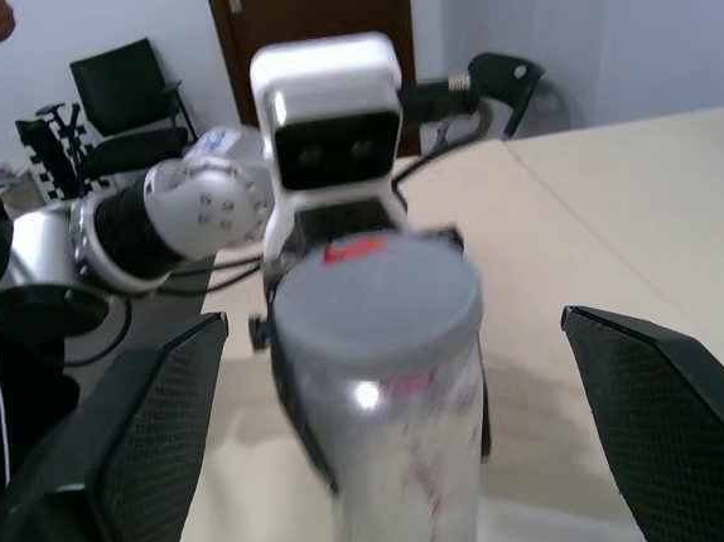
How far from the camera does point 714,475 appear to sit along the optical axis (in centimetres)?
6.1

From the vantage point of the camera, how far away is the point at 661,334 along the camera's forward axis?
0.077m

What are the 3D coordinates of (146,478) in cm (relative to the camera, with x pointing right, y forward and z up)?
(-2.8, 6.5, -2.8)

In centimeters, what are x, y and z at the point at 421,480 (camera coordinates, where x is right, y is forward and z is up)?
(1.4, 11.7, -5.0)

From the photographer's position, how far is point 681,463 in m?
0.067

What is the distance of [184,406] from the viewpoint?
0.256 feet

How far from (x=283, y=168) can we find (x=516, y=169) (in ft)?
1.677

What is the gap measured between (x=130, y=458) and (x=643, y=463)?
7.4 cm

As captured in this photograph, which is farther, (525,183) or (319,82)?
(525,183)

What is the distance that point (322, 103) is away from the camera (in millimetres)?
144

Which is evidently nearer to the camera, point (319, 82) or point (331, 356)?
point (331, 356)

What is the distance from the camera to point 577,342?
0.101 metres

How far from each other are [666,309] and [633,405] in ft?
1.121

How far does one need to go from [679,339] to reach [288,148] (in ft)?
0.386

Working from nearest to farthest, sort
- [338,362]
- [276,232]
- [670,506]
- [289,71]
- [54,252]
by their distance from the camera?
[670,506]
[338,362]
[289,71]
[276,232]
[54,252]

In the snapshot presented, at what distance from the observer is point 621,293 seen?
392 mm

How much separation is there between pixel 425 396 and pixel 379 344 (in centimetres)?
1.6

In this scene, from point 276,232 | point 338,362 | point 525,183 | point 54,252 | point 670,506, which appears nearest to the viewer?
point 670,506

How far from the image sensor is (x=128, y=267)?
10.97 inches

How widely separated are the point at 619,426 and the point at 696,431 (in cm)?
1.9

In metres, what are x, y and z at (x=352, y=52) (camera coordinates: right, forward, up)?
(-0.003, 0.149, 0.065)

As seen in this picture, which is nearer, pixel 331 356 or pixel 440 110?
pixel 331 356

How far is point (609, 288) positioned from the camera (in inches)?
15.68
